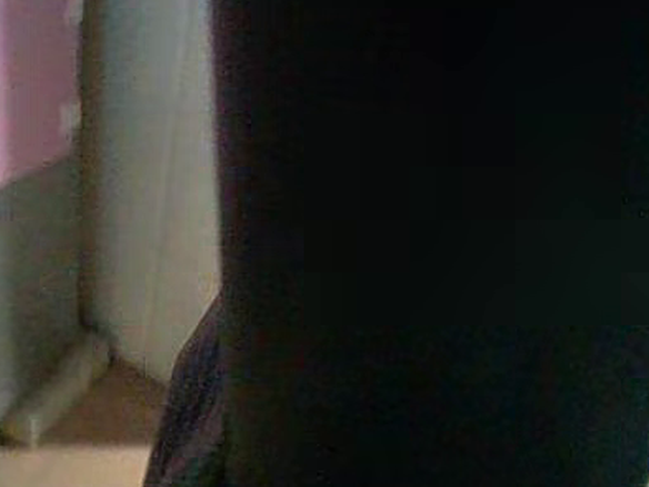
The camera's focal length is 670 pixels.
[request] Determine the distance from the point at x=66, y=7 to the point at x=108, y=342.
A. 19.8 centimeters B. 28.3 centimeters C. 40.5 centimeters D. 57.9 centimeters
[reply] D
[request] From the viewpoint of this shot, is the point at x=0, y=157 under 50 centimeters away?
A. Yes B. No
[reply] B
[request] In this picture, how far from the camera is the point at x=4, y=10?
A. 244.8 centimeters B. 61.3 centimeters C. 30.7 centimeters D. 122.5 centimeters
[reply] B
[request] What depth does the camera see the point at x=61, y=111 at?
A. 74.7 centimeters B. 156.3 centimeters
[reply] A
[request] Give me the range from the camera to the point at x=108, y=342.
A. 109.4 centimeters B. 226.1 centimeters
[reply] A
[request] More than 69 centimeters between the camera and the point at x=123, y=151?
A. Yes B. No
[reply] A
